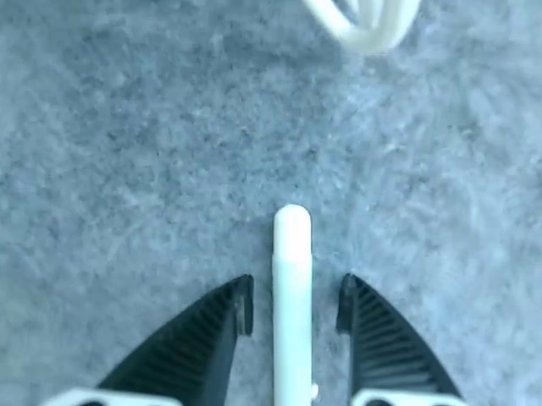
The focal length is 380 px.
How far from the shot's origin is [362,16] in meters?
0.111

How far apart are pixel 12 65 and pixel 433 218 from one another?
0.453ft

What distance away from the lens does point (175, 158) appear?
0.120 metres

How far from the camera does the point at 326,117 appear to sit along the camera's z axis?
117 mm

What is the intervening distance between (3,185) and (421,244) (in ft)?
0.443

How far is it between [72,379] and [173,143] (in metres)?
0.092

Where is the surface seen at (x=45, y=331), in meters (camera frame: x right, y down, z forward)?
(-0.081, 0.044, 0.132)

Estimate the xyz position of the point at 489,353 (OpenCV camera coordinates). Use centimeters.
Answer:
(7.3, 5.2, 13.3)

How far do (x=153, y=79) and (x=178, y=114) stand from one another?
0.012 meters

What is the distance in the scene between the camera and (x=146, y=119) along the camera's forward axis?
0.385 feet

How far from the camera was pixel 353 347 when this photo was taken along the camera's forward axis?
3.54 inches

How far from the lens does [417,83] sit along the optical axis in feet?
0.377

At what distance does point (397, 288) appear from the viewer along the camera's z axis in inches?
5.03

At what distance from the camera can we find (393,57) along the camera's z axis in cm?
11.4
